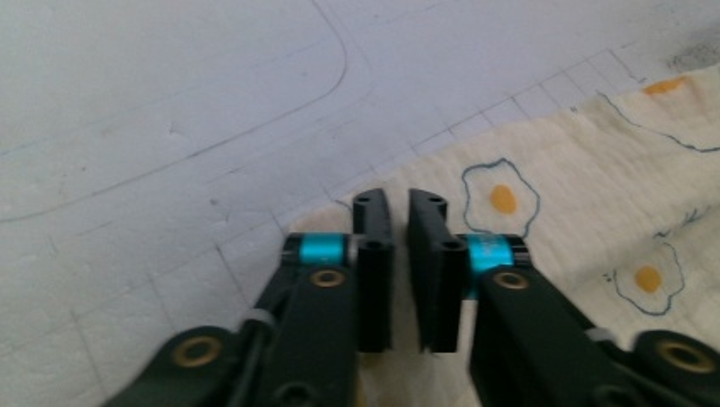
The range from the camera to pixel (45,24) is 13 cm.
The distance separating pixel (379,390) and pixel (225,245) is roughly 6 cm.
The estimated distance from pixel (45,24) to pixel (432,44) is 15 cm.
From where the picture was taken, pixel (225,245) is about 11 cm away.
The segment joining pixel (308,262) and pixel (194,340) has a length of 3 cm.
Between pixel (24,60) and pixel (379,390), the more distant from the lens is pixel (24,60).
